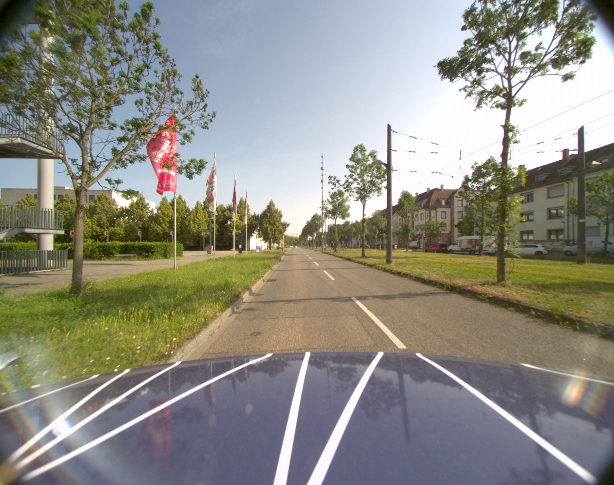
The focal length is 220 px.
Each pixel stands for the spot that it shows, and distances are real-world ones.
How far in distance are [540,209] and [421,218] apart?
1249 inches

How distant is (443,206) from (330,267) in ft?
195

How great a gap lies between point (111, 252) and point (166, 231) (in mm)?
28394

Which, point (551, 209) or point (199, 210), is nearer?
point (551, 209)

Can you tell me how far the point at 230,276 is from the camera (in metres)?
9.90

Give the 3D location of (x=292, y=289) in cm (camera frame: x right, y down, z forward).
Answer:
(-58, 165, 809)

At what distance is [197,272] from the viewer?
9995mm

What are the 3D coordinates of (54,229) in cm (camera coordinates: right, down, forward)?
(-1333, -80, 1132)

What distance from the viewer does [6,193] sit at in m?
70.9

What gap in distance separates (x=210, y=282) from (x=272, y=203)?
39.7m

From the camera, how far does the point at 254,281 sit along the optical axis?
329 inches

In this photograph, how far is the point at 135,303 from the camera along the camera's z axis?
5.40m

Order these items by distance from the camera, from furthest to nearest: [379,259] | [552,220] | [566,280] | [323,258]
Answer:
[552,220]
[323,258]
[379,259]
[566,280]

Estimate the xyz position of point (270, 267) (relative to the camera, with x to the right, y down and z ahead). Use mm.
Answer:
(-2310, 1399, 13261)

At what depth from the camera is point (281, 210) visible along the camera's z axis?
50.9 metres

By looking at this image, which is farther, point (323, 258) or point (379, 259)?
point (323, 258)

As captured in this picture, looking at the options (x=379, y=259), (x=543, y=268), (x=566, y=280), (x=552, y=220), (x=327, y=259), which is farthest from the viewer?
(x=552, y=220)

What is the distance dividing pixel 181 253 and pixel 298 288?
64.6 feet

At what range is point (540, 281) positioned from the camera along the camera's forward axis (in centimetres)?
800

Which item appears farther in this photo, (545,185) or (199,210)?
(199,210)

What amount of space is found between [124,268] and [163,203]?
3752 centimetres

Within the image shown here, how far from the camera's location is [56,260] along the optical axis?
38.6 feet

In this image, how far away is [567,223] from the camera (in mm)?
29951
